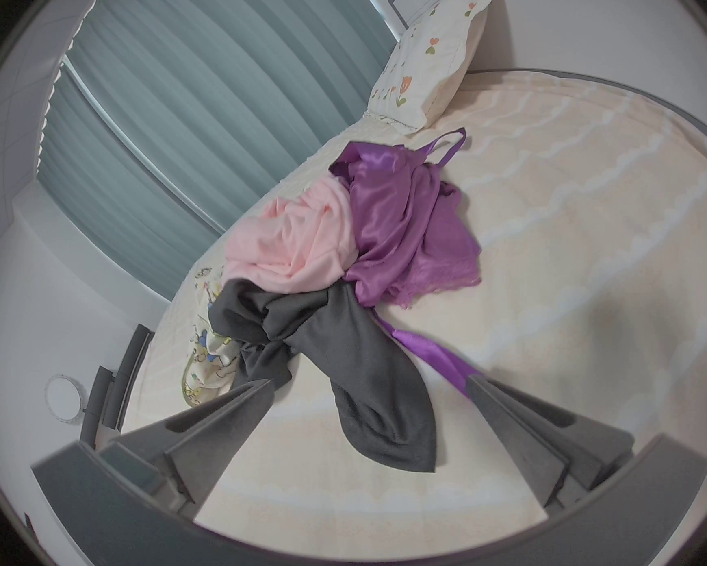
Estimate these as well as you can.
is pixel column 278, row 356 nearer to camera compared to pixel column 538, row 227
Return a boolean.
false
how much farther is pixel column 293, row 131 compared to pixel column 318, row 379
Close to 37.1 inches.
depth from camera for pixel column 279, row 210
Somewhere near 9.5 inches.
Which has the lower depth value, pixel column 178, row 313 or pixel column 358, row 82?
Going with pixel column 178, row 313.
